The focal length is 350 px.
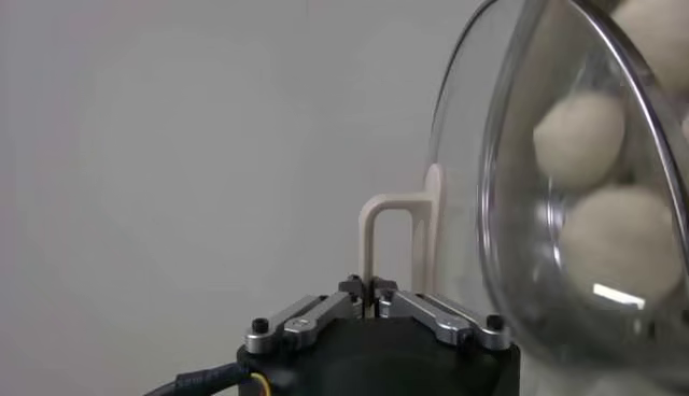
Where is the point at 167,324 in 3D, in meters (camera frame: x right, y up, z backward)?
(-0.312, -0.212, -0.606)

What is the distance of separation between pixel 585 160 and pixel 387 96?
31.4 cm

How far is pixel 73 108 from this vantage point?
0.551 m

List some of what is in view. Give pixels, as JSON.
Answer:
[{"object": "lid glass", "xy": [538, 311]}]

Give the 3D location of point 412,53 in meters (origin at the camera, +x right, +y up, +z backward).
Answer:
(0.095, 0.217, -0.517)

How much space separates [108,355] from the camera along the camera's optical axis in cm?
61.9

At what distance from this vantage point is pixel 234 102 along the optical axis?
0.541 metres

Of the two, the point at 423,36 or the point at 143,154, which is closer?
the point at 423,36

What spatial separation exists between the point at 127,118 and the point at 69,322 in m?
0.370

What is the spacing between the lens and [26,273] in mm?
589

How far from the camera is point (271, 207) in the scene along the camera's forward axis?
0.565 m

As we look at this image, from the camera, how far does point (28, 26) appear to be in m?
0.528

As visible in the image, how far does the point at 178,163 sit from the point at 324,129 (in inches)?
9.46

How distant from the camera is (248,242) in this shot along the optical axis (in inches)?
22.68

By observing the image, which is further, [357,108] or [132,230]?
[132,230]

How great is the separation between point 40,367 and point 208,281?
0.350 metres

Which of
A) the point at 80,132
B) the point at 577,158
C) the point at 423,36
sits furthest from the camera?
the point at 80,132

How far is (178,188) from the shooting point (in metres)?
0.567
